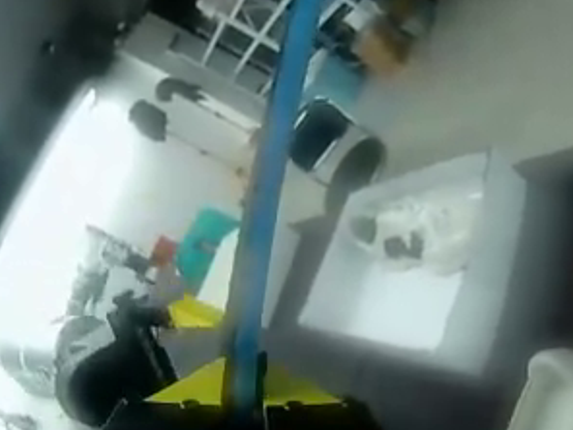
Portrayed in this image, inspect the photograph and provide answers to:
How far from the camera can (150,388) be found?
0.334 metres

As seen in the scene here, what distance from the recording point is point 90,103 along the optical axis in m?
4.367

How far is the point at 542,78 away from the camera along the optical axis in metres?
1.584

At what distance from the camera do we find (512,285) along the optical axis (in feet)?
1.580

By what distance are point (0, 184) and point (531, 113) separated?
16.608 feet

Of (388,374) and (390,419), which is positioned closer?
(390,419)

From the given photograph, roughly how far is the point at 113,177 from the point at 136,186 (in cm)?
30.1

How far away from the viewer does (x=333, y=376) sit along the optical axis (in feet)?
2.416

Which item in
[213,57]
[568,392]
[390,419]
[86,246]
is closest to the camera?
[568,392]

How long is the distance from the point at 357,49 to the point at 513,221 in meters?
3.060

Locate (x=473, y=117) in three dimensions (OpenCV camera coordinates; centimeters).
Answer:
(101.7, -52.0, 200.1)

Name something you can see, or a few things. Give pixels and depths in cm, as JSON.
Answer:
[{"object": "thin blue panel", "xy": [291, 109], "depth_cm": 9.7}]

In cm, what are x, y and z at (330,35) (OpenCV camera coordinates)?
(45.3, -175.4, 373.6)

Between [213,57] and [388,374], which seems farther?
[213,57]

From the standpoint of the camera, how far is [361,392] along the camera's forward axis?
64.3 cm

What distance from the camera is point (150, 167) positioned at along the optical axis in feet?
14.801

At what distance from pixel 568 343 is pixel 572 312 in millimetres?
36

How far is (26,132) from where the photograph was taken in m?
4.095
